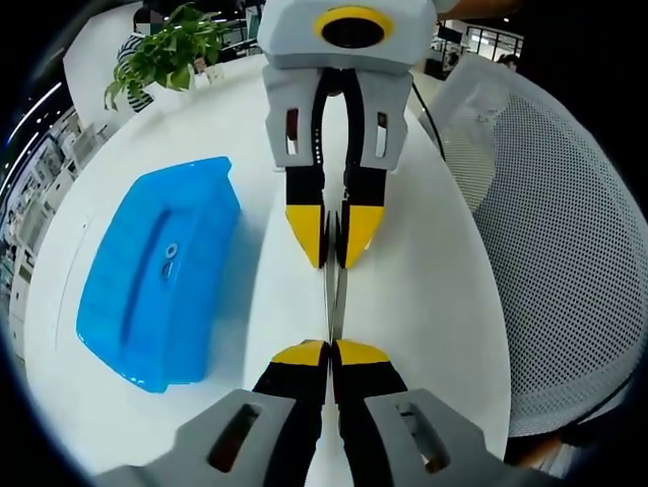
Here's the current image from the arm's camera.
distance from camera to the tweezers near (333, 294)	14.1cm
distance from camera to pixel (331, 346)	12.1cm
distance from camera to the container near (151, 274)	14.9cm
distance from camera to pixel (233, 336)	12.6cm
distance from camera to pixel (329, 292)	14.2cm
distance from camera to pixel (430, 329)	12.3cm
